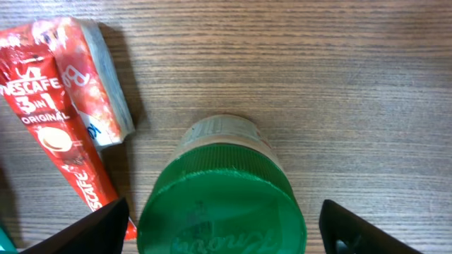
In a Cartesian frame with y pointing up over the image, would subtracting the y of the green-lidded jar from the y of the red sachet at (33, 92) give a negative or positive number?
positive

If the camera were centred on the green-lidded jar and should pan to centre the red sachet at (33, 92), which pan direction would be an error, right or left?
right

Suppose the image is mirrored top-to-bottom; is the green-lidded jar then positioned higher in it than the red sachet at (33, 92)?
yes

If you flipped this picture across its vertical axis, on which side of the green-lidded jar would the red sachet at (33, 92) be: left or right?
right

